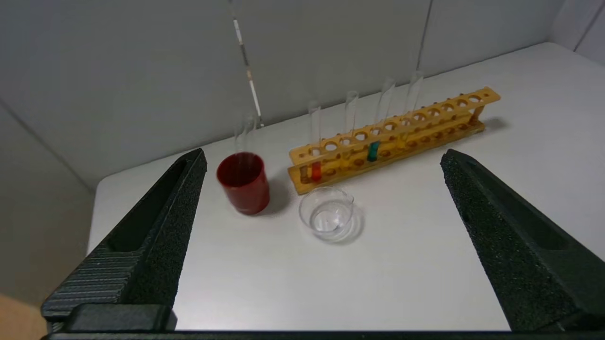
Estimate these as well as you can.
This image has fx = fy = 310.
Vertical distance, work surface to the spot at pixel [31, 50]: 26.8 centimeters.
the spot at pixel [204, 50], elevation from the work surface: 19.3 centimeters.
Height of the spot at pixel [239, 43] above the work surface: 18.8 centimeters.
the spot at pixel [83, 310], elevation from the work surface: 40.1 centimeters.
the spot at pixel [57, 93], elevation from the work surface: 19.4 centimeters.
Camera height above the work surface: 46.1 centimeters.
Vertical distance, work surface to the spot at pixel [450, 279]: 0.0 centimeters.
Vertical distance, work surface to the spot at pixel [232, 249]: 0.0 centimeters.
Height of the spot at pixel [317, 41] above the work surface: 15.0 centimeters.
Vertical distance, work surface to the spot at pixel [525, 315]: 37.3 centimeters.
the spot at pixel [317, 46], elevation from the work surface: 14.0 centimeters.
